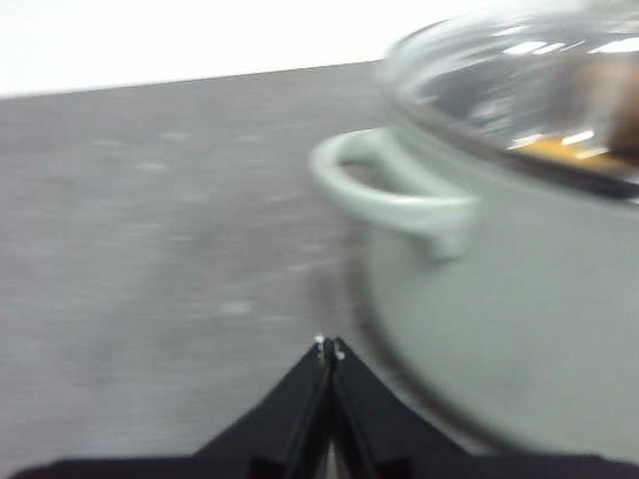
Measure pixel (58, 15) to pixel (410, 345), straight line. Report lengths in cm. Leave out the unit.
63.3
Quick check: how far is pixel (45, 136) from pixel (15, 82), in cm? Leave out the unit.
16.4
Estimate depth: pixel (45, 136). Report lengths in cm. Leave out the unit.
57.9
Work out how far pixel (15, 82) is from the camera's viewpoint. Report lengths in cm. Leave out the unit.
68.3
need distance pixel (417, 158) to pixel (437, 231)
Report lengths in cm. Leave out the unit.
3.4
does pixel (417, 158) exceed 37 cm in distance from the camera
No.
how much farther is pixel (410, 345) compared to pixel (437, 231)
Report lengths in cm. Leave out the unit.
6.6
